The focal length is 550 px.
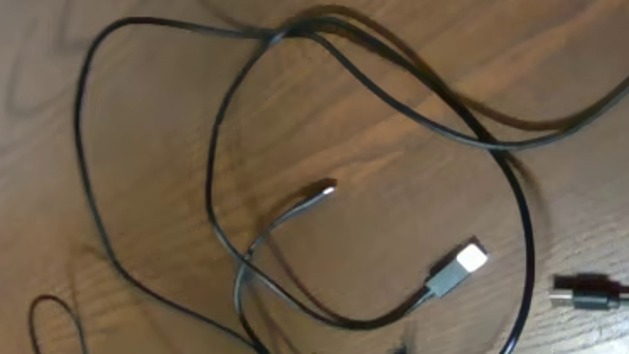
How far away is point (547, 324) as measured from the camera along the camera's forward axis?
0.981 ft

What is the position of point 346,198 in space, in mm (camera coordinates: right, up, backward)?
(22, -14, -362)

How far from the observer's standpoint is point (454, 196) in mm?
320

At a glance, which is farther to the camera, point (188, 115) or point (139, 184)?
point (139, 184)

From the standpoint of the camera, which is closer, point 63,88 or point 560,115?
point 560,115

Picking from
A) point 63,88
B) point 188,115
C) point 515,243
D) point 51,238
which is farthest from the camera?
point 51,238

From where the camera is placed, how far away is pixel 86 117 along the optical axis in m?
0.503

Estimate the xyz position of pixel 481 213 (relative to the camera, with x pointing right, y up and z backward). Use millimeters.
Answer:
(97, -21, -312)

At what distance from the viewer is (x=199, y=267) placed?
17.76 inches

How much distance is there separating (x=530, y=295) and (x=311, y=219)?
6.02 inches

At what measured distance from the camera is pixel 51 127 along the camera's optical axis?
1.760 feet

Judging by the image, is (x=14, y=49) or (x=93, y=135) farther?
(x=14, y=49)

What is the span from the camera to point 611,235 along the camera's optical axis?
27.4cm

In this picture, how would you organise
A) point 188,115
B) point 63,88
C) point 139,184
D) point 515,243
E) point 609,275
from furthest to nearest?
1. point 63,88
2. point 139,184
3. point 188,115
4. point 515,243
5. point 609,275

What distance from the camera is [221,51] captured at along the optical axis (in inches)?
15.91

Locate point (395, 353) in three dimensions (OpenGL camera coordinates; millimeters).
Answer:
(54, -117, -354)

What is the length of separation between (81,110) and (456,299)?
370 mm

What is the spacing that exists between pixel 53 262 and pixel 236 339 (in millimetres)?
249

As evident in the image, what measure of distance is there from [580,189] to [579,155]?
0.058ft

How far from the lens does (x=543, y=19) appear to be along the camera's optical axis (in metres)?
0.280

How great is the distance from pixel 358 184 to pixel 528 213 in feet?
0.358

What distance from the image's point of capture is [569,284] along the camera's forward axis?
0.290 metres

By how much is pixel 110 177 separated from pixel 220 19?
0.188m
